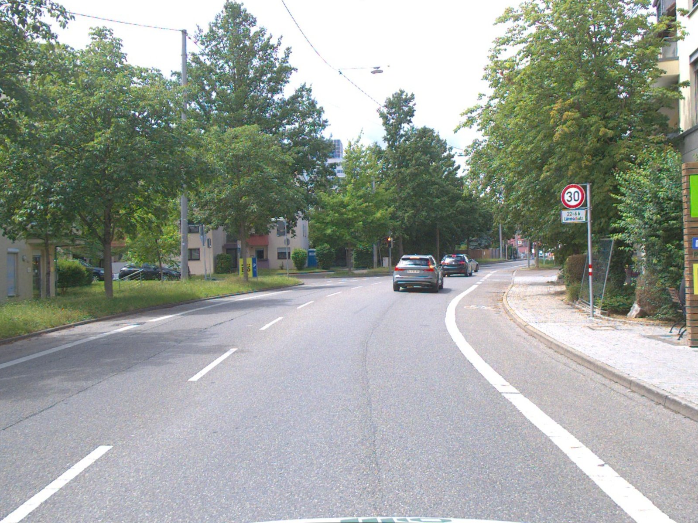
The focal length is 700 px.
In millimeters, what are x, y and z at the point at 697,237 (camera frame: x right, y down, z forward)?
(5821, -379, 11669)

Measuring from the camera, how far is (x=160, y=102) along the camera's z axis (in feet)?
73.3

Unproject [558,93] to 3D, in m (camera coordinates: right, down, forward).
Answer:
(5.70, -4.34, 19.02)

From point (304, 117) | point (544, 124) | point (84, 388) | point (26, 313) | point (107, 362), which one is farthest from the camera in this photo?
point (304, 117)

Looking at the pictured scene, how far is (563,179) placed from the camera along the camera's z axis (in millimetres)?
20975

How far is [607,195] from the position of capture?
64.1 ft

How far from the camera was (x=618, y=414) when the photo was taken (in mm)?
7147

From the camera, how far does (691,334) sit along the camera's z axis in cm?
1177

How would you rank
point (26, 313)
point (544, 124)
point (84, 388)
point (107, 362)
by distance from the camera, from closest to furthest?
point (84, 388) < point (107, 362) < point (26, 313) < point (544, 124)

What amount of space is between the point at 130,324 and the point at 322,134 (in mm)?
50690

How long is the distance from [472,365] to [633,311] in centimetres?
872

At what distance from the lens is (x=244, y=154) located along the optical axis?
120ft

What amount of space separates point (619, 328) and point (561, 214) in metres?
3.50

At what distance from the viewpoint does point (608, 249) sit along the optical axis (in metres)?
19.4

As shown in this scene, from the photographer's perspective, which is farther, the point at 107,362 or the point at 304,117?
the point at 304,117

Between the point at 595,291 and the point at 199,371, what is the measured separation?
14164 millimetres

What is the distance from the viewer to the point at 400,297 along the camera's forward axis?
82.2 feet

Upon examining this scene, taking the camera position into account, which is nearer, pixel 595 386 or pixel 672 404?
pixel 672 404

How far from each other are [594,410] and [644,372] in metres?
2.37

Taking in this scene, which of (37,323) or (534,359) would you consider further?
(37,323)

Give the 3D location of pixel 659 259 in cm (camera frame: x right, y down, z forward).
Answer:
(682, -4, 1538)

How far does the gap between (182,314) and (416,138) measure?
177 feet

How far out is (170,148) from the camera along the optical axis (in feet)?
77.2
